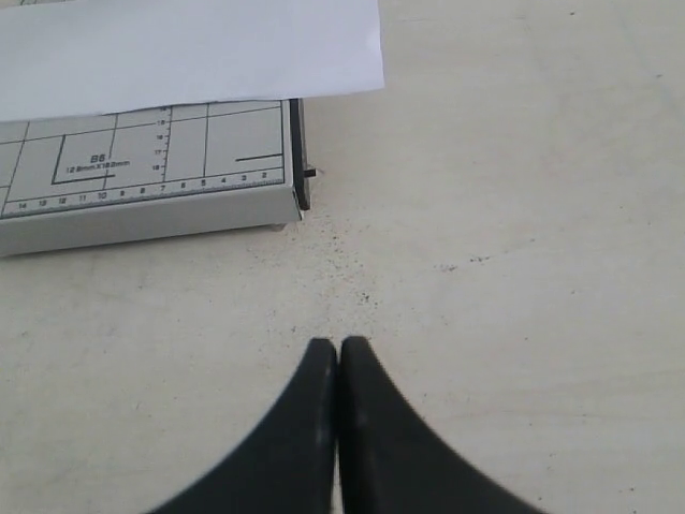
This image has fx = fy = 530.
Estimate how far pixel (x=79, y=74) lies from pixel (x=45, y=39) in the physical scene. Around 48mm
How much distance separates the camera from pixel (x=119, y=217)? Around 266mm
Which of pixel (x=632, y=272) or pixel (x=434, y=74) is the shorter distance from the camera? Pixel (x=632, y=272)
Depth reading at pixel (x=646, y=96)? Around 301mm
